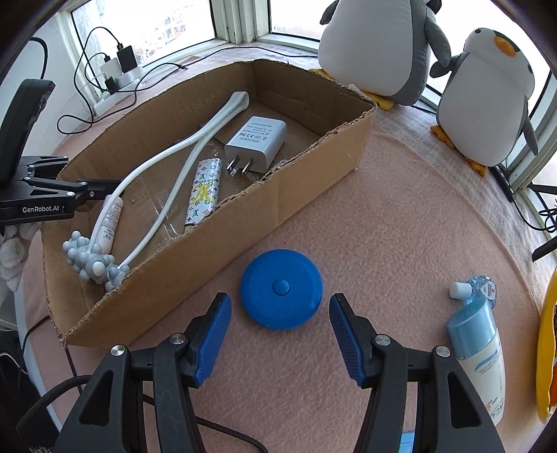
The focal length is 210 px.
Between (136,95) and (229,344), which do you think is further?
(136,95)

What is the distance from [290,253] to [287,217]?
29 millimetres

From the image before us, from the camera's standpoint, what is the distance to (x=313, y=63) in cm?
30.4

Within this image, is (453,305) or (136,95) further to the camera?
(136,95)

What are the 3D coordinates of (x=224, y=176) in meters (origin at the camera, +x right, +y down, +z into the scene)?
(-0.045, -0.054, 0.166)

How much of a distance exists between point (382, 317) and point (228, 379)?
0.352 feet

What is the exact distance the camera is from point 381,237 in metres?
0.15

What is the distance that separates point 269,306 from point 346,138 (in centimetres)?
10.9

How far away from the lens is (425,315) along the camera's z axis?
0.405 ft

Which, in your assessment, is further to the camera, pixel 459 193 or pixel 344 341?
pixel 459 193

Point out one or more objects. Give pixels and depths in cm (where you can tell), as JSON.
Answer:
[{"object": "blue round disc", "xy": [281, 288], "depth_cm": 12.3}, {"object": "small clear bottle", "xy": [482, 286]}, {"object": "sunscreen bottle", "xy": [480, 362]}, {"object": "box", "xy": [279, 195], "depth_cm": 11.2}]

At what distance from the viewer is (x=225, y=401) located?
0.11 m

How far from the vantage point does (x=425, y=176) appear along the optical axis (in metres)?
0.17

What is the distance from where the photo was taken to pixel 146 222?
153 mm

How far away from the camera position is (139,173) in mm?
113

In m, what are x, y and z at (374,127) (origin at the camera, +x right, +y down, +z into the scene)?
(0.109, -0.132, 0.205)

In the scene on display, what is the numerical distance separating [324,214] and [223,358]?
0.12m

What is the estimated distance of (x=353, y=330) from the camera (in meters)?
0.08
